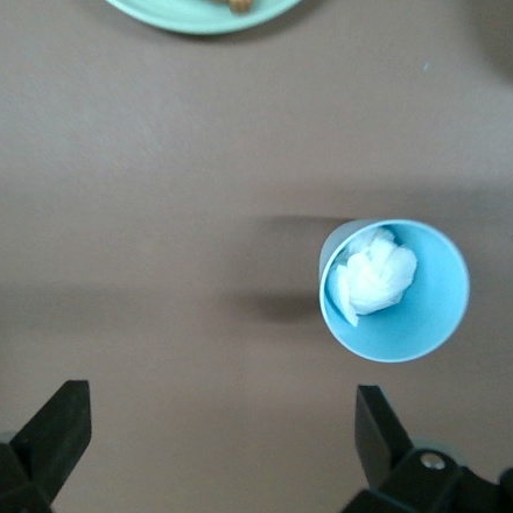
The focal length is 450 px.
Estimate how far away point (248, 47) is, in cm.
29.2
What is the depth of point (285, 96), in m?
0.30
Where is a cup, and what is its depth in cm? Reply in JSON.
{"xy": [405, 331], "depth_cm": 26.5}
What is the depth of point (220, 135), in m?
0.30
